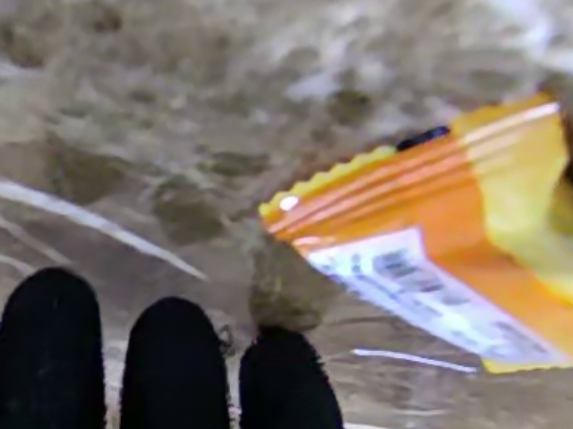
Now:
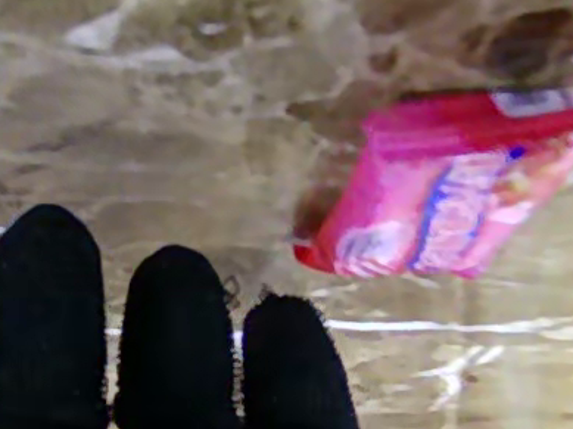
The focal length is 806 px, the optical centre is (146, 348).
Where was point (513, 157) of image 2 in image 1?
moved
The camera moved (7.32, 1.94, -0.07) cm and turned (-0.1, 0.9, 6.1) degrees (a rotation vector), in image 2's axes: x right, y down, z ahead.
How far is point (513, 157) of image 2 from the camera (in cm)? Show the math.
Match in image 1: it moved, so can't triangulate
Depth by eye ≈ 11.2 cm
